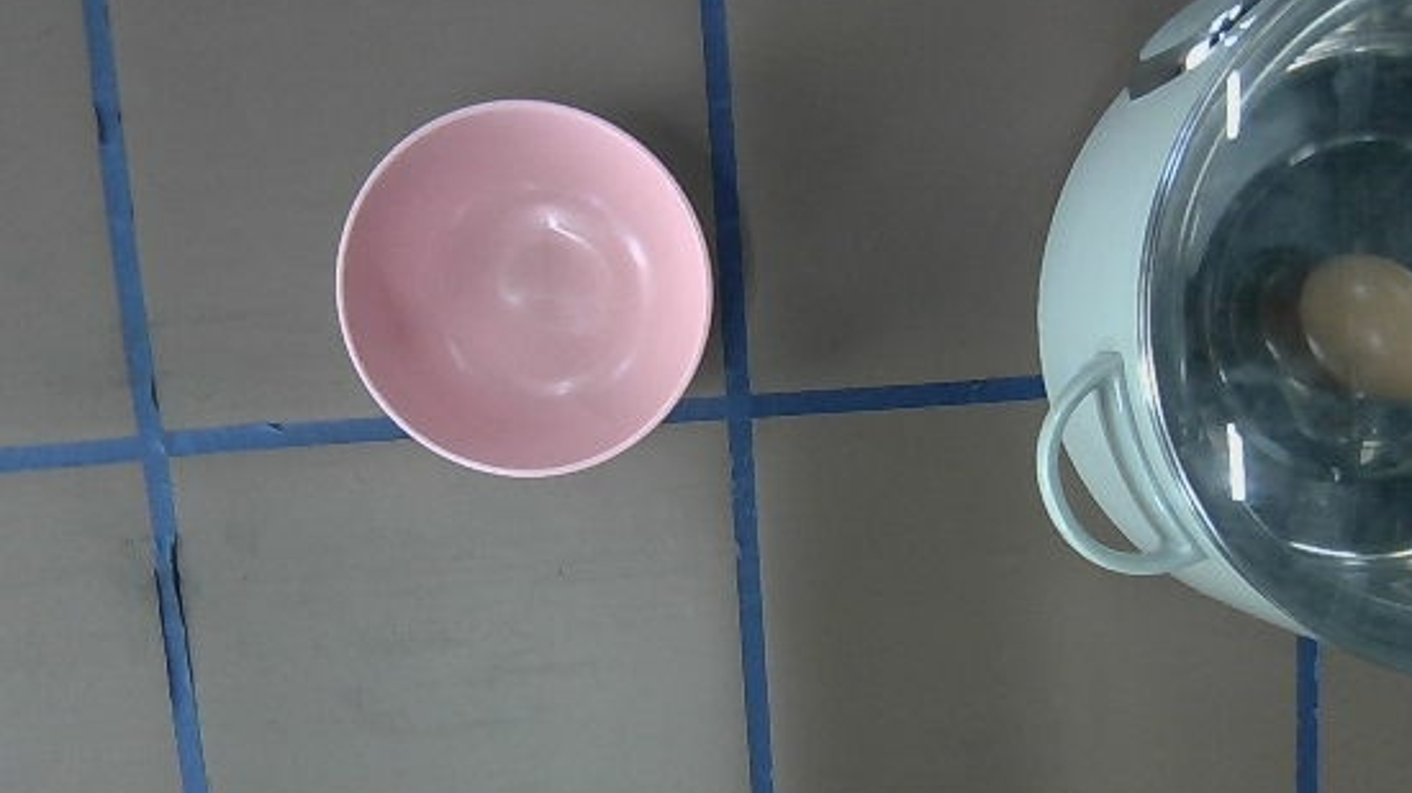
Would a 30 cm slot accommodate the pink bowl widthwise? yes
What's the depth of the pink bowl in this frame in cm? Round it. 47 cm
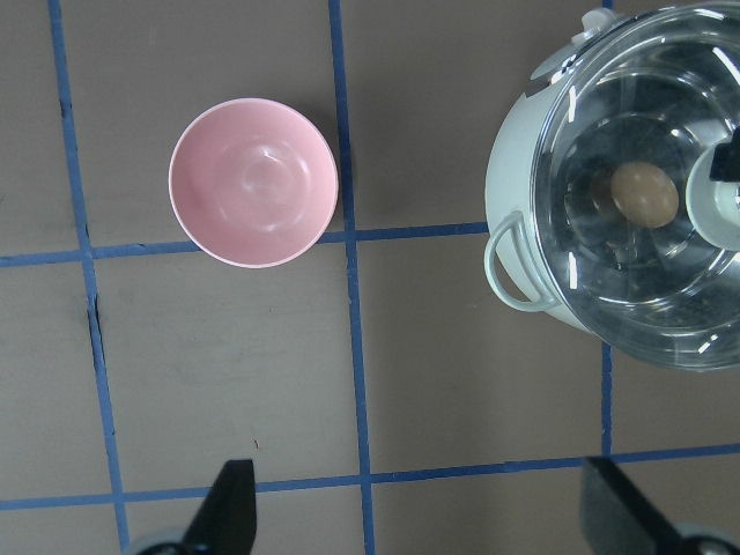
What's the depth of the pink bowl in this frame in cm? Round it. 47 cm
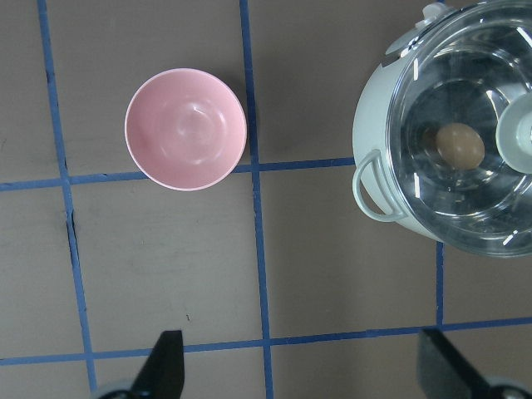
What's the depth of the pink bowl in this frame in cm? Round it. 47 cm
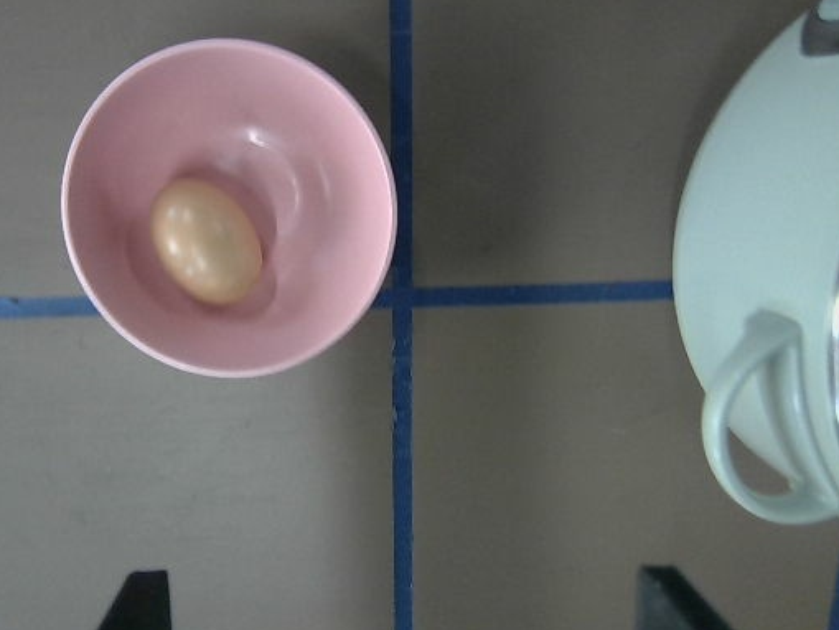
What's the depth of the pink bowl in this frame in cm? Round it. 33 cm
